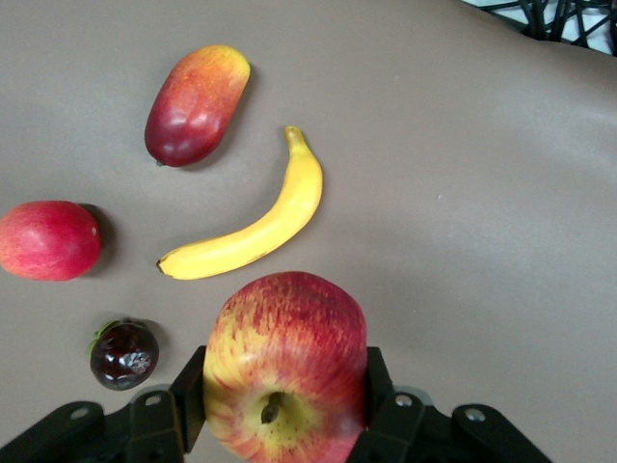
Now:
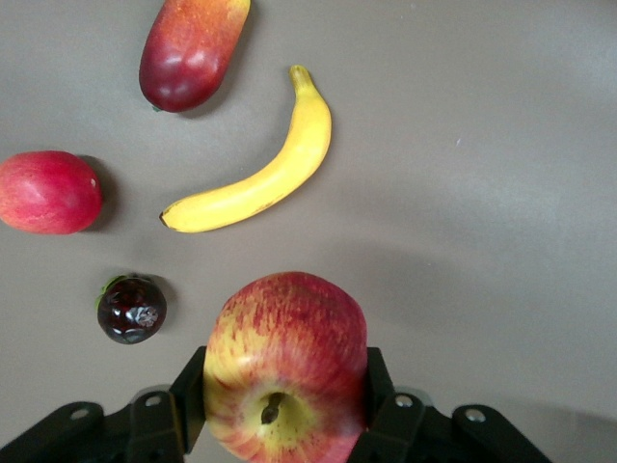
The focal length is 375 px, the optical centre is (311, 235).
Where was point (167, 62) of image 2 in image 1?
[172, 123]
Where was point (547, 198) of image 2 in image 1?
[523, 249]
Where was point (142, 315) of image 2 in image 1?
[135, 361]
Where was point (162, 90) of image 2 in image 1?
[165, 147]
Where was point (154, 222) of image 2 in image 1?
[151, 269]
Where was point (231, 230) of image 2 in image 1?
[225, 277]
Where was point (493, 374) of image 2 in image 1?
hidden
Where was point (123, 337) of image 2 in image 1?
[115, 383]
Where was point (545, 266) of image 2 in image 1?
[524, 313]
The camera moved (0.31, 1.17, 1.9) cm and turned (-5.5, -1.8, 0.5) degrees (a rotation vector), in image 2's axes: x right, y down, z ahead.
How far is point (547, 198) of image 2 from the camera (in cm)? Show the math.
In image 1: (523, 249)
Lens distortion: small
Corrected for the turn = (523, 249) rotated by (5.5, 1.8, -0.5) degrees = (539, 211)
Disparity in y = 211 - 198 = 13 px
Pixels from centre = 211 - 235 = -24 px
Depth = (focal length · move down - pixels from centre · move ahead) / disparity = (375 · 1.17 - (-24) · 1.9) / 13 = (438.75 - (-45.6)) / 13 = 484.35 / 13 = 37.3 cm
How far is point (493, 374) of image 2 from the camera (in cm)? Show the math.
In image 1: hidden, so can't triangulate
Depth by eye ≈ 40.7 cm
